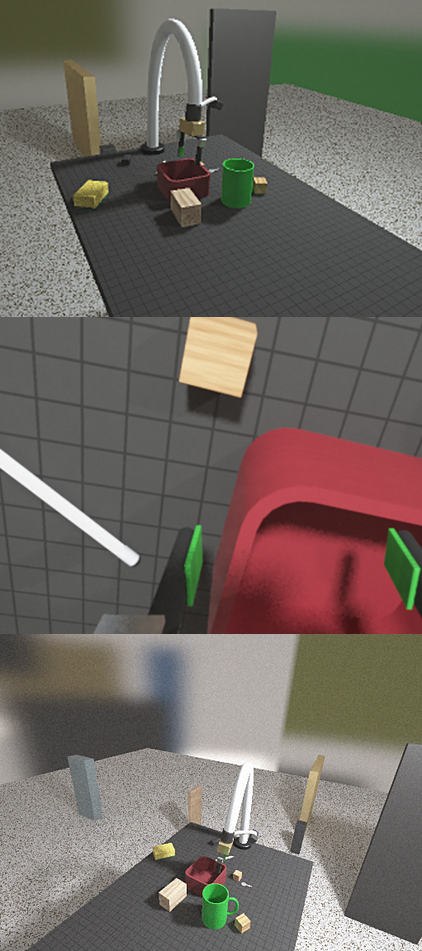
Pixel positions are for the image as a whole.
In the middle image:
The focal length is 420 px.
Ignoring sideways offset, the cube @ 217,352 is ahead of the fingertips along the tool axis by 32 mm.
The lateral correction needed for the cube @ 217,352 is to the left.
The TCP, moving up or down in the tool frame to center on the cube @ 217,352, needs to go 76 mm up.
